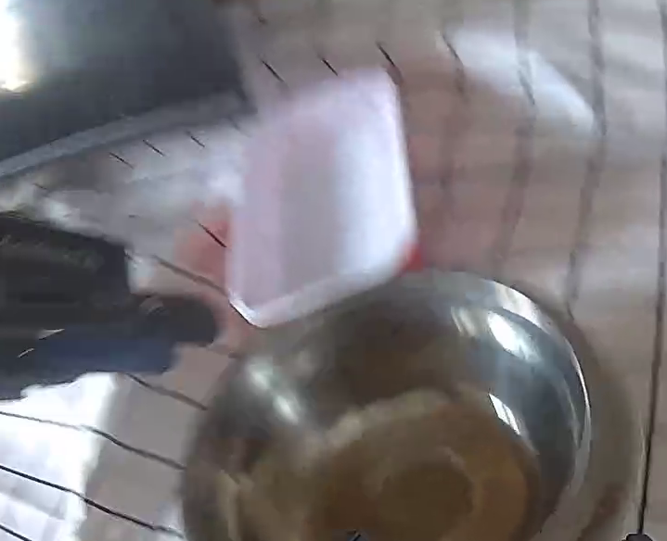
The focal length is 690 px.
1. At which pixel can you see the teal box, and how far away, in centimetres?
teal box not found
2. What depth does the camera see the surface at 663,424 at in centimetres? Round it.
27
3. Depth to the surface at 525,484, please. Give it in centimetres. Round it.
27
4. What's the camera's distance to the steel bowl seen at 387,444 in centimetres? Round it.
31
